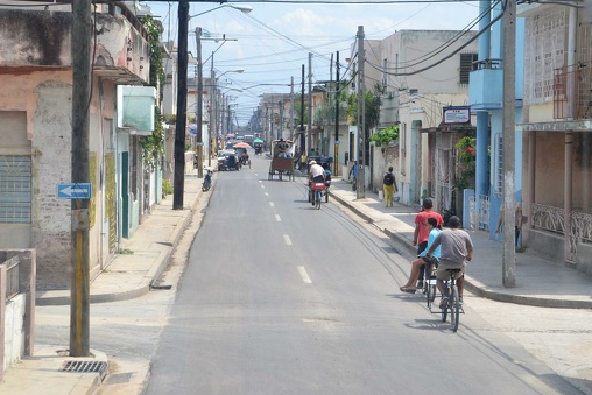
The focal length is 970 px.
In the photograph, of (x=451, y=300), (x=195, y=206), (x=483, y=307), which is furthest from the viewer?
(x=195, y=206)

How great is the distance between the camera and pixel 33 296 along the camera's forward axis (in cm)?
1206

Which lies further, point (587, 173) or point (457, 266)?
point (587, 173)

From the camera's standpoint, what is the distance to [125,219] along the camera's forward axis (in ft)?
83.1

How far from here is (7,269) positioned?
36.6 feet

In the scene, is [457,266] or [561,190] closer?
[457,266]

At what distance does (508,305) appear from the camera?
16924mm

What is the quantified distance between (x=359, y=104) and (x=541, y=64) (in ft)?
62.0

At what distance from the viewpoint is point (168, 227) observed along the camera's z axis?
2916cm

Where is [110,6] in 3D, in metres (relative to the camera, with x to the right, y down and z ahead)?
(-3.32, -3.42, 17.34)

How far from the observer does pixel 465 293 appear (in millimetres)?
18602

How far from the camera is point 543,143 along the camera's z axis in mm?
24134

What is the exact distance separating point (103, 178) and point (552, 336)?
9.86 metres

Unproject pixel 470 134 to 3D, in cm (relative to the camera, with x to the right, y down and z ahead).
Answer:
(591, -214, 3277)

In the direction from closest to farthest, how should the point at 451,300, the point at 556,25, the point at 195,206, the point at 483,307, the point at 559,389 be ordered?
the point at 559,389 < the point at 451,300 < the point at 483,307 < the point at 556,25 < the point at 195,206

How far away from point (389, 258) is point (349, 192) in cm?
2576

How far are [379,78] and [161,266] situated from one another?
43.8 meters

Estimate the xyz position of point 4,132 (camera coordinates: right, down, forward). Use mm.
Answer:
(-5089, -1138, 16954)

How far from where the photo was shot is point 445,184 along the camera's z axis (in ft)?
111

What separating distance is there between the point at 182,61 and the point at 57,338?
72.0 feet

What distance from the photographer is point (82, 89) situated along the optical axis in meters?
11.8

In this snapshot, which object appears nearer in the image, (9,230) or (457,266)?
(457,266)

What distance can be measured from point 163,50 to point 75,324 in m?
28.0
